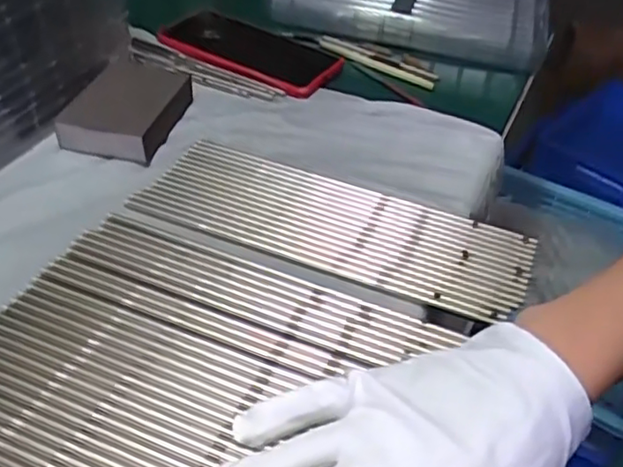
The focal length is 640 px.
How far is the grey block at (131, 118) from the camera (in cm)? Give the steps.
Endpoints: (60, 146), (189, 76)
Physical span ≈ 11.5 cm
Span in pixels = sqrt((189 - 60)^2 + (146 - 76)^2) = 147 px
Distance = focal length * physical span / span in pixels = 640 * 11.5 / 147 = 50.1 cm
